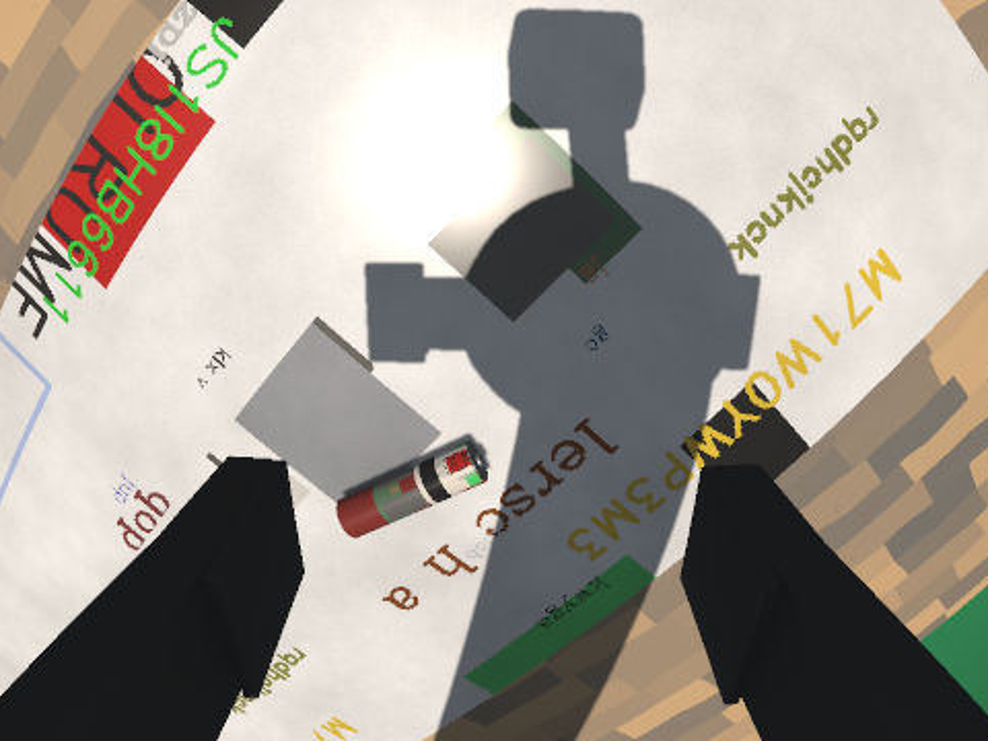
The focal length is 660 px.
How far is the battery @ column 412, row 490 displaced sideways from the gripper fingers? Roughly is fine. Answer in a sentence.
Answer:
The lateral shift required before the jaws line up with the battery @ column 412, row 490 is 3 cm left.
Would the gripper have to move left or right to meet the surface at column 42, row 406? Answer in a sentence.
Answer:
The side of the gripper that the surface at column 42, row 406 is on is the left.
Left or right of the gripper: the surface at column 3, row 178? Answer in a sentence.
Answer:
To bring the tool in line with the surface at column 3, row 178, nudge it left.
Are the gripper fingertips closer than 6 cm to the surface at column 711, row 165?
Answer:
No
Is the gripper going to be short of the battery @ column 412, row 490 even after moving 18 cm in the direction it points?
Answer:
No
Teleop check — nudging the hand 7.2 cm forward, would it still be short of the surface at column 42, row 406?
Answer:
Yes
